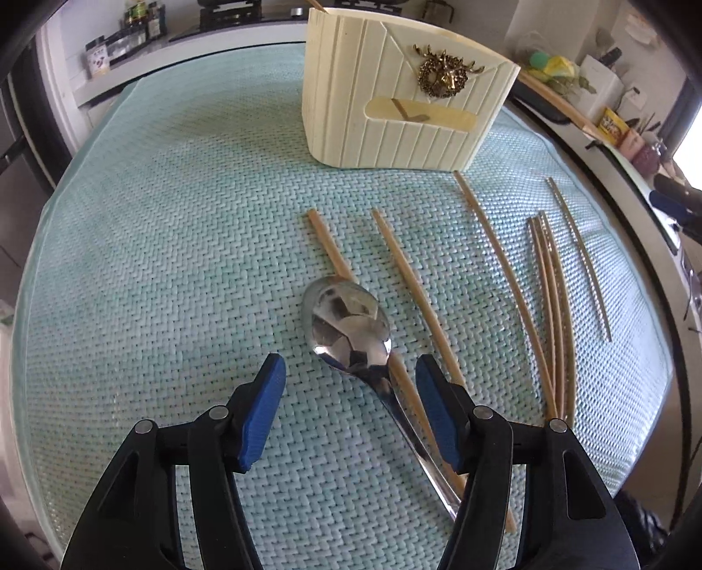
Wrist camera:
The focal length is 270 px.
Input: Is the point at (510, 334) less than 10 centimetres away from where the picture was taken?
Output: no
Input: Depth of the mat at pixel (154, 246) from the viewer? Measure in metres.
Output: around 0.153 metres
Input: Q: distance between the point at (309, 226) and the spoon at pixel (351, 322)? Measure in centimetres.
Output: around 7.7 centimetres
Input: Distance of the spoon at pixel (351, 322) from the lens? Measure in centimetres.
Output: around 13.4 centimetres
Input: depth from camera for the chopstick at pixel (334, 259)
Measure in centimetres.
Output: around 16.1 centimetres
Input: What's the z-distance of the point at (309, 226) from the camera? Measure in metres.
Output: around 0.175 metres
